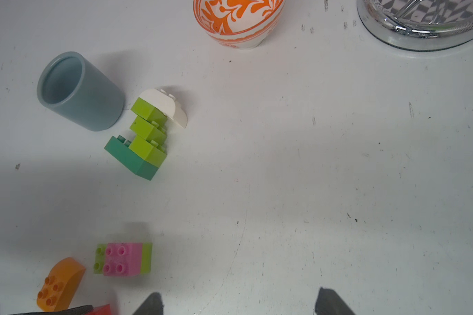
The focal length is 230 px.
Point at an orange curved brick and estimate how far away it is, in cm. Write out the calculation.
Pixel: (61, 284)
Opposite edges: (45, 278), (75, 293)
Size in the image = √((75 - 45)² + (293 - 278)²) = 34 px
True size ≈ 3.8 cm
Depth = focal length × true size / size in the image = 230 × 3.8 / 34 = 25.7 cm
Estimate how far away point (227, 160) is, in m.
0.278
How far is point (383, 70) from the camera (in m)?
0.260
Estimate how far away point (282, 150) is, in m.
0.264
